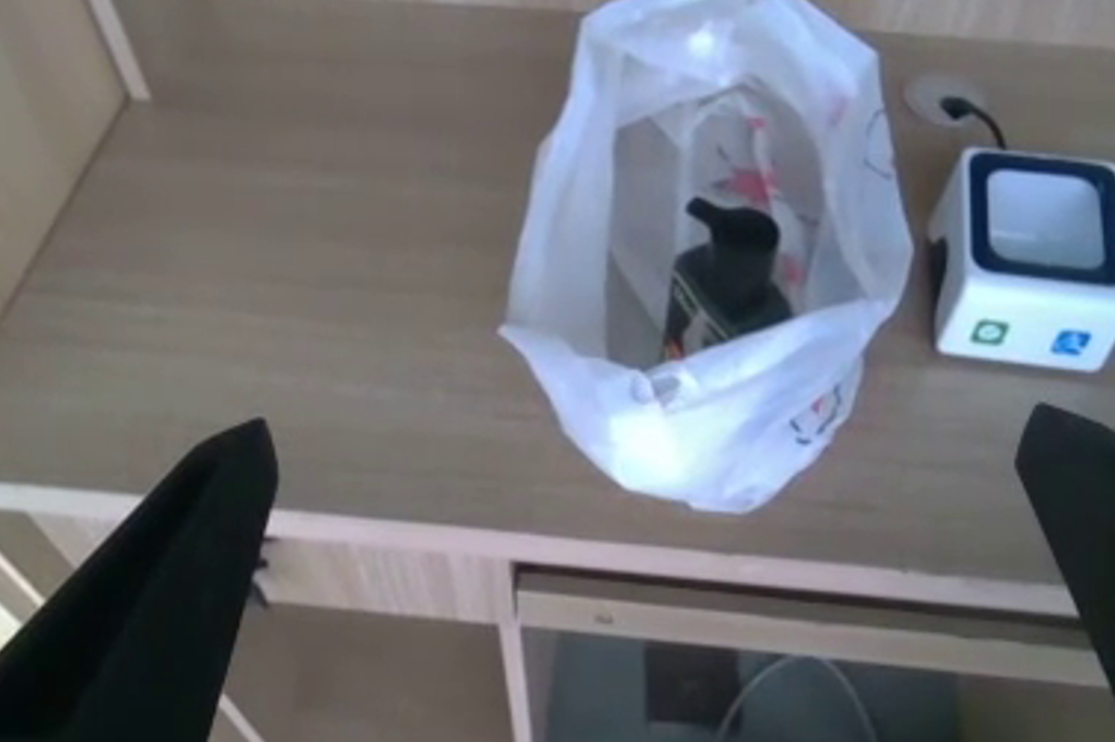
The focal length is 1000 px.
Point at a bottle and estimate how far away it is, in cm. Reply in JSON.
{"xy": [726, 297], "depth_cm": 45.0}
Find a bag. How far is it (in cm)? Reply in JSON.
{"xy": [720, 110], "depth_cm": 65.4}
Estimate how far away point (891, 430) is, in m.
0.534
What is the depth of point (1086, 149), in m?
0.663
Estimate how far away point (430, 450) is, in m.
0.524
